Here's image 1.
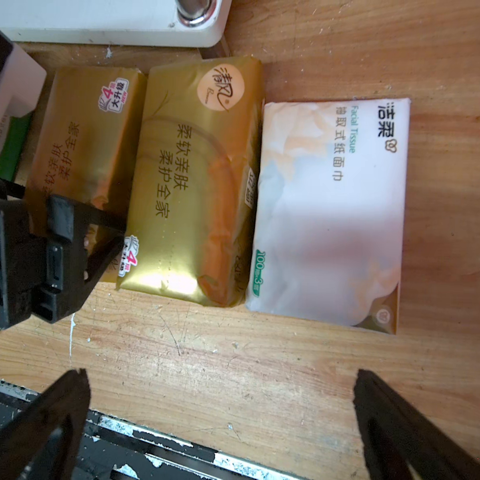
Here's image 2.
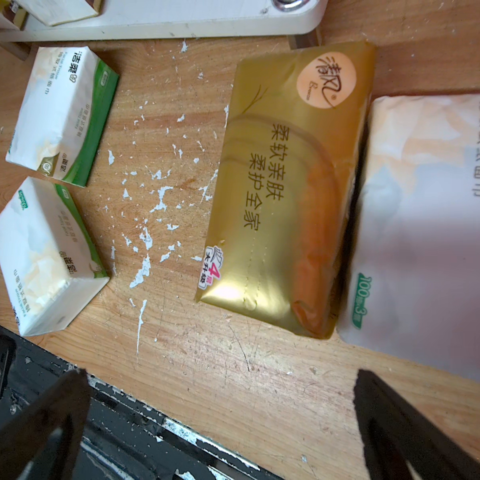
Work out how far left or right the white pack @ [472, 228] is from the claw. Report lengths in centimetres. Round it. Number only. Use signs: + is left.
-12
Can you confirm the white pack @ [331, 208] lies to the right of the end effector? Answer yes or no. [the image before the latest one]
yes
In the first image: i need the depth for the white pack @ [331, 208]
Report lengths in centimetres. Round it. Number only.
16
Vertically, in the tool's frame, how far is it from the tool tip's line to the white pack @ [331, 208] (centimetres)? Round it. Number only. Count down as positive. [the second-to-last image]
-3
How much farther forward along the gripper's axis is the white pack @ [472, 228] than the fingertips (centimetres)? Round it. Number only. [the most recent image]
5
